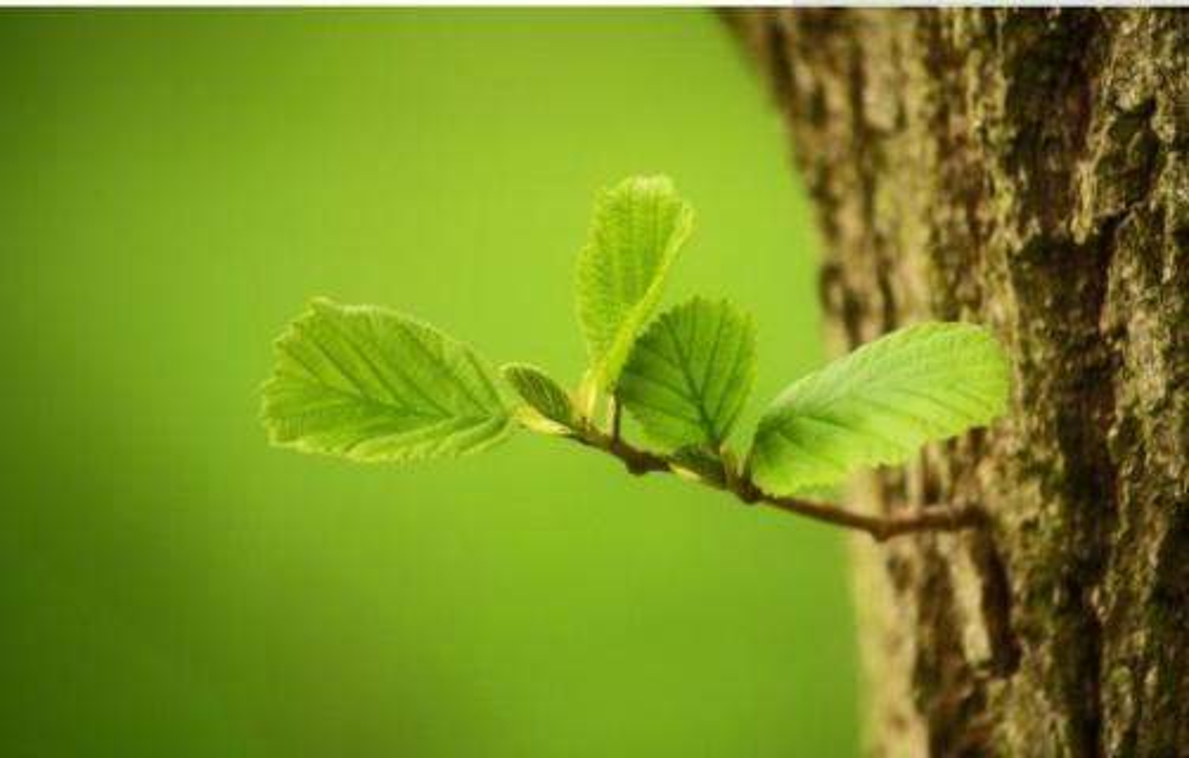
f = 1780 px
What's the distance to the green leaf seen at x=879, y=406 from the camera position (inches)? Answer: around 11 inches
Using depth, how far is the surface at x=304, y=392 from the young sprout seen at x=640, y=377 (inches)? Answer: around 2 inches
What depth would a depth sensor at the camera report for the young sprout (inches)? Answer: around 11 inches
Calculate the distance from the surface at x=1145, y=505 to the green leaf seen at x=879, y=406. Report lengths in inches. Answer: around 2 inches
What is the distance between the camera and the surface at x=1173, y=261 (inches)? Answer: around 11 inches
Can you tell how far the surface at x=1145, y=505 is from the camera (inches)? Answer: around 12 inches
